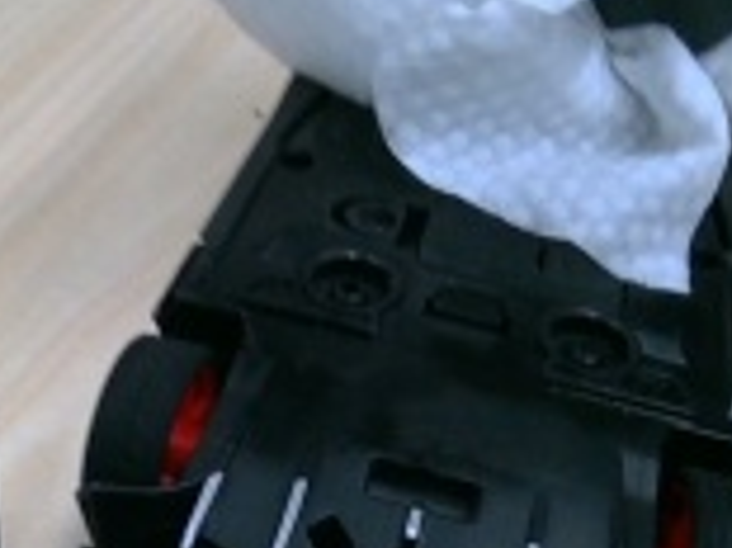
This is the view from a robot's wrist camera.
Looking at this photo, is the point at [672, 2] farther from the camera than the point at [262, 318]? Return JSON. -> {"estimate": true}
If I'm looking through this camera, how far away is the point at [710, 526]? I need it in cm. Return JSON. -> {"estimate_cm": 8.4}
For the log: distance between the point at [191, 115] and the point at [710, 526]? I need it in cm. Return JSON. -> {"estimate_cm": 14.0}
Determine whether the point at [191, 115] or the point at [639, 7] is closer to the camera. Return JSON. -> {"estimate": "point at [639, 7]"}
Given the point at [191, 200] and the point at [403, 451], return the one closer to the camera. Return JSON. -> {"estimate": "point at [403, 451]"}
